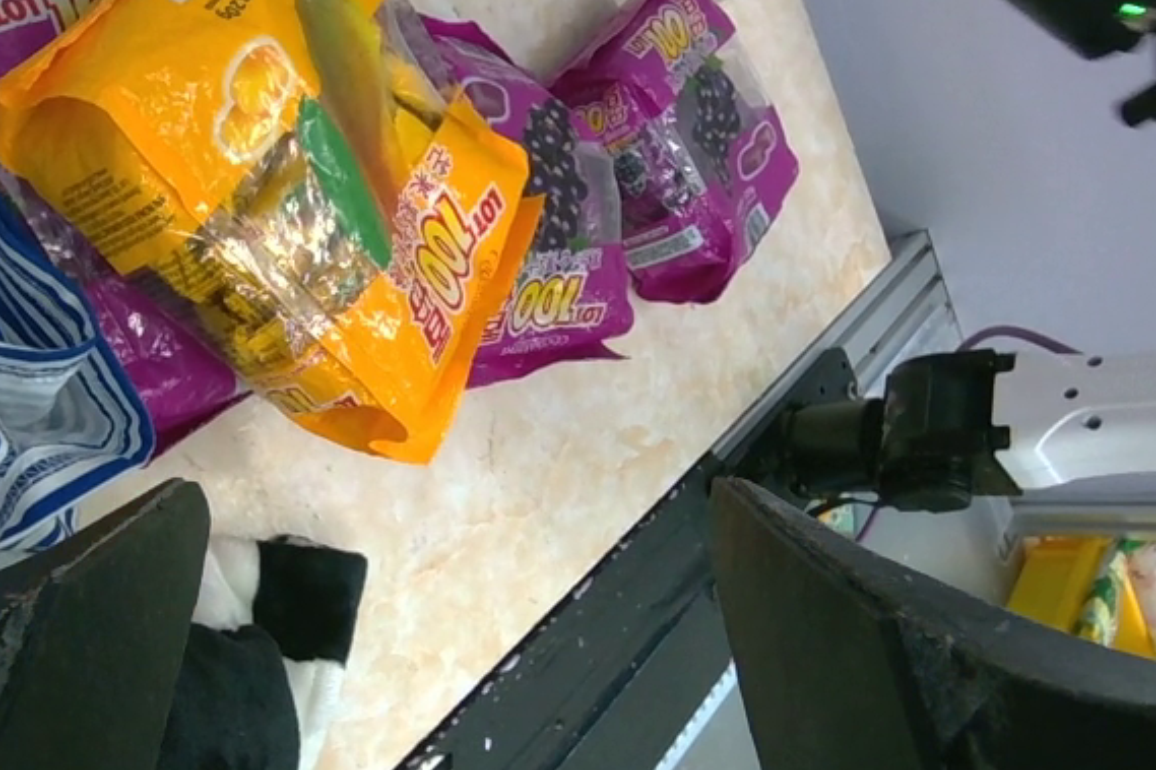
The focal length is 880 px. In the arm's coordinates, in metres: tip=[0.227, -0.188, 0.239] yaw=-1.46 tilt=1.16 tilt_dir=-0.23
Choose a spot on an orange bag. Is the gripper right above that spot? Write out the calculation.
Orange bag: pixel (271, 153)
Where the gripper would land: (91, 514)
Offset right in the picture ~ 0.010 m
Offset up in the picture ~ 0.100 m
Picture right, in the arm's axes = (cos(yaw), sin(yaw)) = (cos(-1.46), sin(-1.46)) = (0.111, -0.994)
Picture up, in the arm's axes = (-sin(yaw), cos(yaw)) = (0.994, 0.111)
Move = offset right * picture right + offset up * picture up = 0.010 * (0.111, -0.994) + 0.100 * (0.994, 0.111) = (0.101, 0.001) m
New position = tip + move = (0.227, -0.188) + (0.101, 0.001) = (0.328, -0.187) m
Distance to move = sqrt(0.101**2 + 0.001**2) = 0.101 m
Lined up (within 0.02 m)? 0.101 >= 0.02, so no
